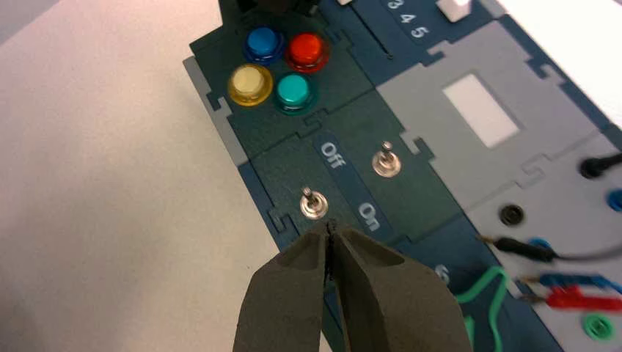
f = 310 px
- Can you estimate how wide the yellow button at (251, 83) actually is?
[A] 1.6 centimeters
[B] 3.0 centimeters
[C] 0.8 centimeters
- B
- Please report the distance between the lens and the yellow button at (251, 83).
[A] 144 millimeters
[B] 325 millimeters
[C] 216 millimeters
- C
